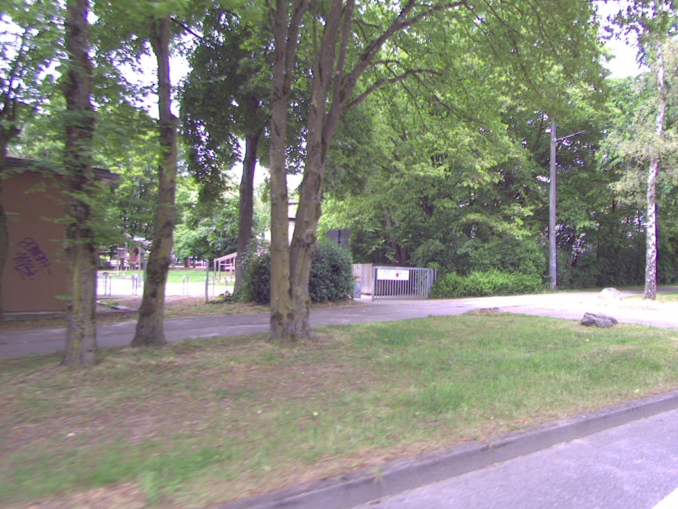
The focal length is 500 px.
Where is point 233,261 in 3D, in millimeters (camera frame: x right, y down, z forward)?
(-3261, 212, 15945)

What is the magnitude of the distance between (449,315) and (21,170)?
9.49 meters

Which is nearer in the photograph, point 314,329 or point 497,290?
point 314,329

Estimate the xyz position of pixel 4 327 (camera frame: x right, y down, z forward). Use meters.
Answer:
(-6.83, 1.44, 10.74)

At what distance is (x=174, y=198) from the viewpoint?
26.0 ft

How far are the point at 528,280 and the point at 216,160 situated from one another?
14.1 metres

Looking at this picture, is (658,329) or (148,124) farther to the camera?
(658,329)

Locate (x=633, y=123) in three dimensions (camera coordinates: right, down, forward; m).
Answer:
(10.11, -4.30, 16.73)

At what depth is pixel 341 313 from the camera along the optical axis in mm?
13601

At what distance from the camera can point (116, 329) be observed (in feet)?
34.2

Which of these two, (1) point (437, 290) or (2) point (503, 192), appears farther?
(2) point (503, 192)

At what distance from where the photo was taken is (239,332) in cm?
1006

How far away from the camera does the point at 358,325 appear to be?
35.6 ft

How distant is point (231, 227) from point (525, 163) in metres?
13.3

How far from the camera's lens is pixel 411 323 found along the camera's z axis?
10.6 m

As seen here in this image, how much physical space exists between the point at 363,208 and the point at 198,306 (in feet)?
33.9

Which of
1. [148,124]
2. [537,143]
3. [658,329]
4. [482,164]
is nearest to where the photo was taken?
[148,124]

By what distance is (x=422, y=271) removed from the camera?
24.9 meters

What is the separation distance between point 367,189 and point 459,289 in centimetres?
592

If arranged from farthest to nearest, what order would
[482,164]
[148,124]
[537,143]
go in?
[537,143]
[482,164]
[148,124]

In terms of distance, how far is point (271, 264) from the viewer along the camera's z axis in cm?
817

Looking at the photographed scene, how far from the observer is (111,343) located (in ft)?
28.9

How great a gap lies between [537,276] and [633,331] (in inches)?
514
